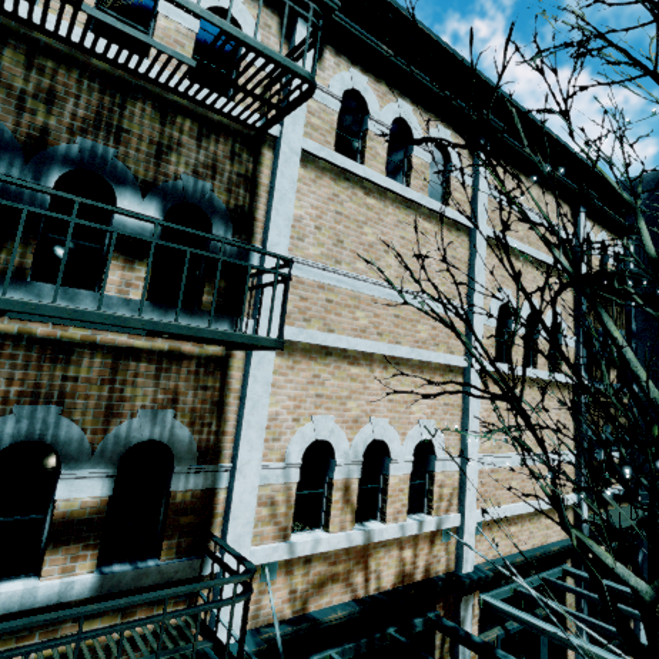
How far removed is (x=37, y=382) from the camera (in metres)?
4.30

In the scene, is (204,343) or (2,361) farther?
(204,343)

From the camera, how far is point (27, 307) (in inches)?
121

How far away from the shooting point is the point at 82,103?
4516 millimetres

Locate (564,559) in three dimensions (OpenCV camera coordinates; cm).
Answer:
(487, 473, 939)

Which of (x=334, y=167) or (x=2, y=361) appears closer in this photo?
(x=2, y=361)

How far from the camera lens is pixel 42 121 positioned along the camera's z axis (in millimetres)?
4333

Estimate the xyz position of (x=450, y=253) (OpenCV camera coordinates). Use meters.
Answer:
(2.10, -1.33, 7.65)

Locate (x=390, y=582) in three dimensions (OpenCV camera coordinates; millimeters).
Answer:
(875, 3491, 6571)

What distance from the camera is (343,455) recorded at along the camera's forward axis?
6160 millimetres

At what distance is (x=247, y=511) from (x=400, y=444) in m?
2.48

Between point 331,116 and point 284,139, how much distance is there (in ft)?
3.52

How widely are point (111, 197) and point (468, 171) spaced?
5.94m

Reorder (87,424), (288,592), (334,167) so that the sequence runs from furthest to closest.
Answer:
(334,167), (288,592), (87,424)

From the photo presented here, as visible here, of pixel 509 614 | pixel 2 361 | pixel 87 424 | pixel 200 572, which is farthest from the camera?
pixel 509 614

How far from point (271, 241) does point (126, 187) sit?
161 centimetres

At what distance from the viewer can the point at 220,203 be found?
5276 mm

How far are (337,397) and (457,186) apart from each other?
4.43m

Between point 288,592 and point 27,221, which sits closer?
point 27,221

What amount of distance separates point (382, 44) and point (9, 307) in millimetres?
6398

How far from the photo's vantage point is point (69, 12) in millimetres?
4464

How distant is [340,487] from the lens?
614cm

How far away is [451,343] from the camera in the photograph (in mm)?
7565
